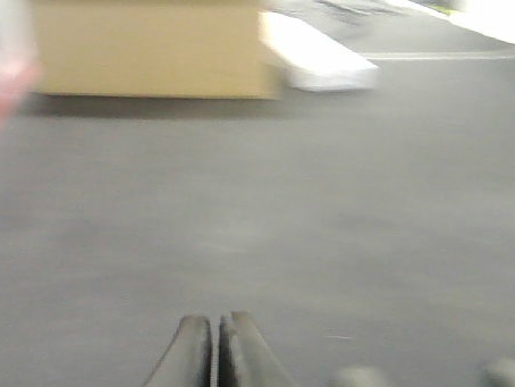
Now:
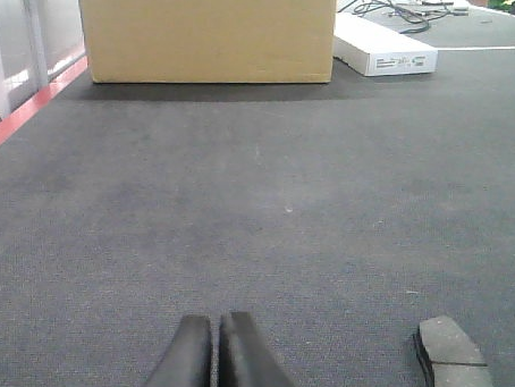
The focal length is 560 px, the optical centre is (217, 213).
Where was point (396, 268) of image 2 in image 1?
[326, 311]
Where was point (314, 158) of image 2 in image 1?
[258, 189]
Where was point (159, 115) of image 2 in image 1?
[112, 136]
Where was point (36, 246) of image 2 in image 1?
[6, 293]
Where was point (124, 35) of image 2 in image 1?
[75, 50]
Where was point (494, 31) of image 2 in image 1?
[426, 36]
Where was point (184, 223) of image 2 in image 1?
[141, 264]
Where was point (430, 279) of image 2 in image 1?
[353, 322]
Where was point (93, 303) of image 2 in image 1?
[63, 354]
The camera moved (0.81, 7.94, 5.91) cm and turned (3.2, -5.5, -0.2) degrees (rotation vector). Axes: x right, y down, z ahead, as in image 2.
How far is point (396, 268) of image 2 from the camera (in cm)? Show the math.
In image 1: (326, 311)
Lens distortion: small
Corrected for the turn = (326, 311) rotated by (-3.2, 5.5, 0.2) degrees = (384, 347)
Parallax in y = 347 - 268 = 79 px
Pixels from centre = 347 - 213 = 134 px
Depth = (focal length * move down - pixels from centre * move ahead) / parallax = (560 * 7.94 - 134 * 5.91) / 79 = (4446.4 - 791.94) / 79 = 3654.46 / 79 = 46.3 cm
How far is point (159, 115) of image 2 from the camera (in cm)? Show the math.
In image 1: (112, 136)
Lens distortion: small
Corrected for the turn = (112, 136) rotated by (-3.2, 5.5, 0.2) degrees = (168, 168)
Parallax in y = 168 - 115 = 53 px
Pixels from centre = 168 - 213 = -45 px
Depth = (focal length * move down - pixels from centre * move ahead) / parallax = (560 * 7.94 - (-45) * 5.91) / 53 = (4446.4 - (-265.95)) / 53 = 4712.35 / 53 = 88.9 cm
